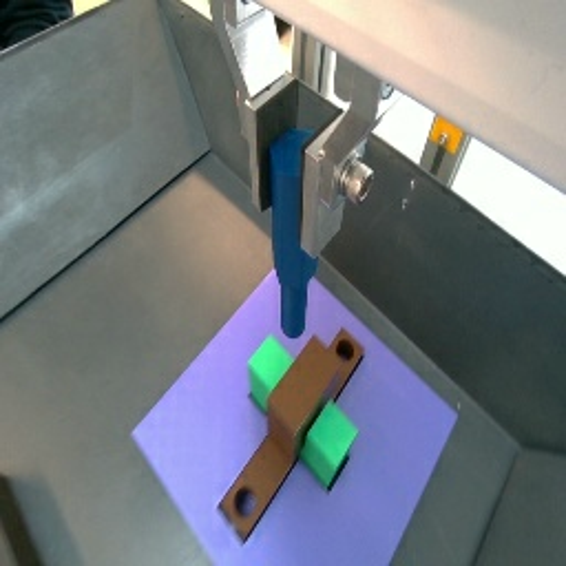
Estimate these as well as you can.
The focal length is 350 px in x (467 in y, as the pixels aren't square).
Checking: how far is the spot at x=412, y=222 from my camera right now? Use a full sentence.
The spot at x=412, y=222 appears at a camera distance of 391 millimeters.
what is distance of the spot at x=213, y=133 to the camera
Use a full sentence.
The depth of the spot at x=213, y=133 is 567 millimeters.
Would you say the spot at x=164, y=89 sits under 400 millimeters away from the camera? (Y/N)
N
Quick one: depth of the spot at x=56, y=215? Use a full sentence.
The camera is separated from the spot at x=56, y=215 by 471 millimeters.
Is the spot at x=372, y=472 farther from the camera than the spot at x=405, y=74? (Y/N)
Y
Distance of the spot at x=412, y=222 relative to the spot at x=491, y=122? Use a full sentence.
The Euclidean distance from the spot at x=491, y=122 to the spot at x=412, y=222 measures 349 millimeters.
